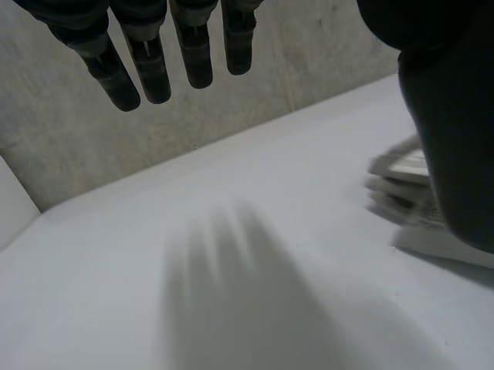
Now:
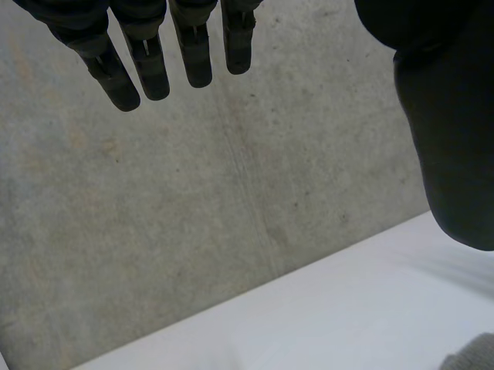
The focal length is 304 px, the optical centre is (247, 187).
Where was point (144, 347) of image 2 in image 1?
[154, 171]
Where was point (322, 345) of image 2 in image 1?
[345, 138]
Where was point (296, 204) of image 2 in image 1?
[320, 21]
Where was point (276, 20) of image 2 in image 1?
out of view
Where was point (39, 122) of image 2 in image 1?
out of view
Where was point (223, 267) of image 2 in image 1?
[235, 94]
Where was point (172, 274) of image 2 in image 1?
[178, 99]
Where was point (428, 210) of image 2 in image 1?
hidden
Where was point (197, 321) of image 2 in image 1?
[207, 149]
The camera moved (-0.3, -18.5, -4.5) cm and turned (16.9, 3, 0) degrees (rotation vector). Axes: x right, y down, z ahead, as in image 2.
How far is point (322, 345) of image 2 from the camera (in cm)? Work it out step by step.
In image 1: (345, 138)
Lens distortion: small
Without the rotation = (345, 138) rotated by (-16.9, -3, 0) degrees = (327, 228)
Disparity in y = 228 - 345 = -117 px
Pixels from centre = 228 - 187 = 41 px
Depth = (focal length * move down - pixels from centre * move ahead) / disparity = (304 * (-18.5) - 41 * (-4.5)) / (-117) = (-5624 - (-184.5)) / (-117) = -5439.5 / (-117) = 46.5 cm
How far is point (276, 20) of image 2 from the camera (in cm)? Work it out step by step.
In image 1: out of view, so can't triangulate
Estimated depth ≈ 69.0 cm
